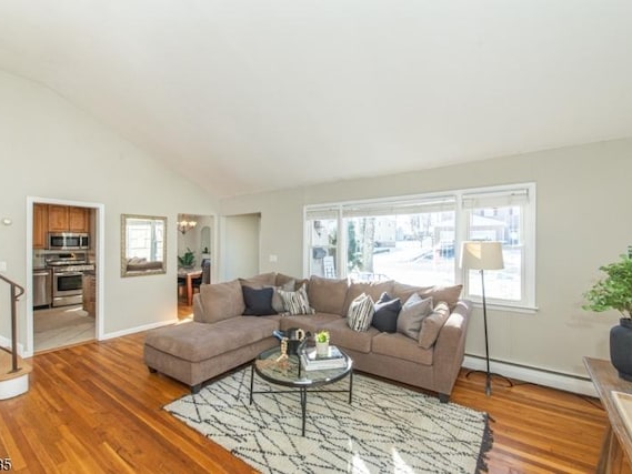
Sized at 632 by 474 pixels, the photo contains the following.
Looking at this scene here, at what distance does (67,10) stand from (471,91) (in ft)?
11.5

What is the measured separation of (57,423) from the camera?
7.70ft

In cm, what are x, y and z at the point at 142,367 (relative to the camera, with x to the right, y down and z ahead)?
(-198, 149, 343)

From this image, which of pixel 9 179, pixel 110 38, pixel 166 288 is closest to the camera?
pixel 110 38

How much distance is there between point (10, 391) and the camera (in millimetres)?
2710

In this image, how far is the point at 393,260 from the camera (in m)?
4.29

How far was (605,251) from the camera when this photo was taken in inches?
117

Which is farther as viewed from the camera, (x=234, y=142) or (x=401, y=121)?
(x=234, y=142)

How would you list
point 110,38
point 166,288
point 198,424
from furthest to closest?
point 166,288
point 110,38
point 198,424

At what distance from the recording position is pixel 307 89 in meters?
2.95

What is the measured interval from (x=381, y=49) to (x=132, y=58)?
2.46m

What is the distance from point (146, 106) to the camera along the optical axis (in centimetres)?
379

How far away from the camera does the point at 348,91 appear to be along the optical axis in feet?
9.40

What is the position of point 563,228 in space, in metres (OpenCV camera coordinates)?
(2.46, -0.09, 3.13)

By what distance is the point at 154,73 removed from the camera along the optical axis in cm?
316

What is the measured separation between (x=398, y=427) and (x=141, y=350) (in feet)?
11.1

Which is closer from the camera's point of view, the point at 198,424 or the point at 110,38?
the point at 198,424

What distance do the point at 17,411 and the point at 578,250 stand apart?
5281 mm

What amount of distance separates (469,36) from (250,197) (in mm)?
4323

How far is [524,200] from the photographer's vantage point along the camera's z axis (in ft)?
10.9

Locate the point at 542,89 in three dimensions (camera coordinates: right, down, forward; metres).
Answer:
(1.79, -1.17, 2.49)

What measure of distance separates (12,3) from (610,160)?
5.48 m

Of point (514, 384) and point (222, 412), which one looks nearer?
point (222, 412)
